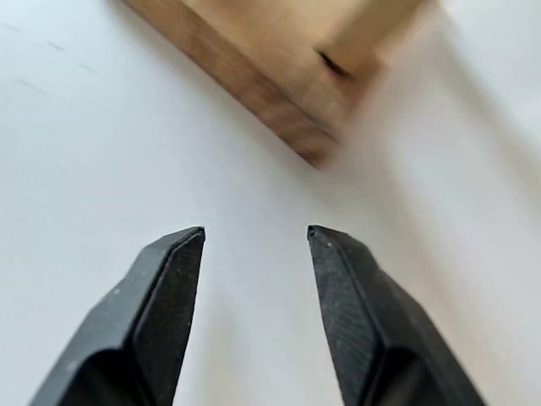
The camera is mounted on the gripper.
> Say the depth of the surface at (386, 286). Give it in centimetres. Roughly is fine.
It's 6 cm away.
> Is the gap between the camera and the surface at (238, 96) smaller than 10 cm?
no
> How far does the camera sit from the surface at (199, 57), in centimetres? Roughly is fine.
Around 14 cm.
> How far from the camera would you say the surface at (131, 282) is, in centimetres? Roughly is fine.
Maybe 6 cm.
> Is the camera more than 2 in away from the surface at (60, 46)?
yes
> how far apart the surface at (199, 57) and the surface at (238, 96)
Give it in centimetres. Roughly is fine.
Estimated: 3 cm.
